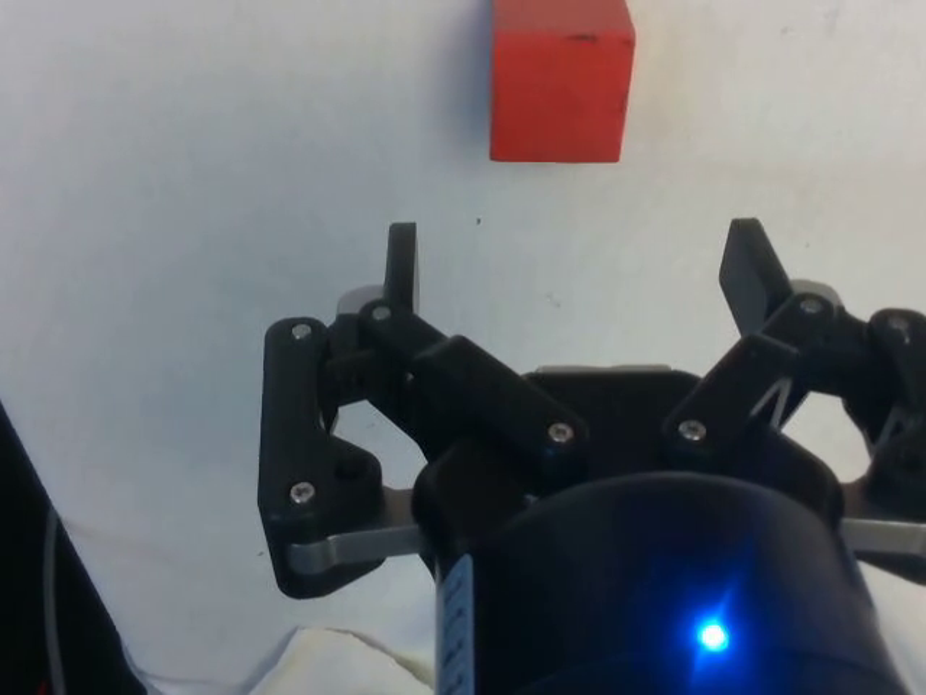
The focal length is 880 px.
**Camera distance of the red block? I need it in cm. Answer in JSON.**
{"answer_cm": 30.5}

